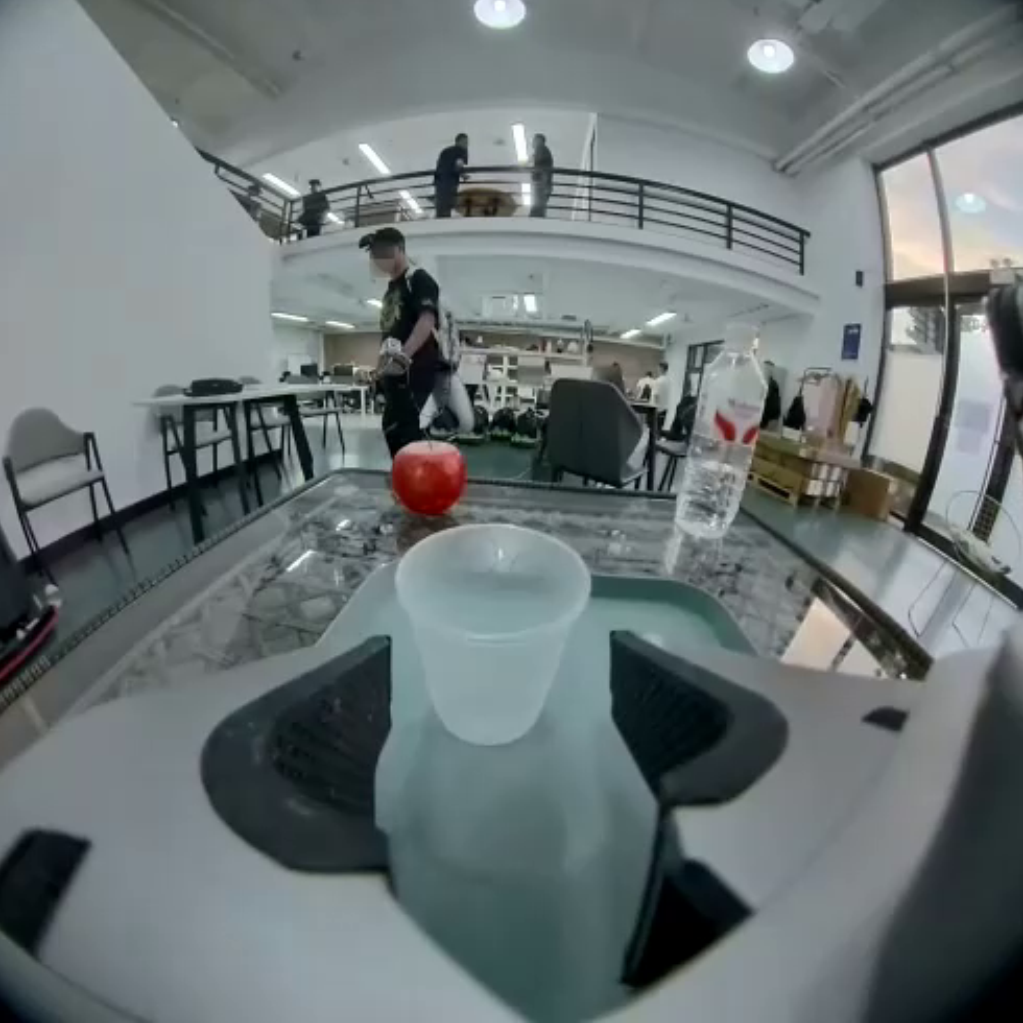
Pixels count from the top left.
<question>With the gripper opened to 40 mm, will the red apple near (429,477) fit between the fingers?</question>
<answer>Nope.</answer>
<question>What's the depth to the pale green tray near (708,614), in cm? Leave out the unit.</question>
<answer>19.0</answer>
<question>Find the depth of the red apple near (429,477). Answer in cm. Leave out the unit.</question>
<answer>30.2</answer>
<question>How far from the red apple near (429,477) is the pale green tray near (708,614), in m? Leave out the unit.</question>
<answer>0.264</answer>
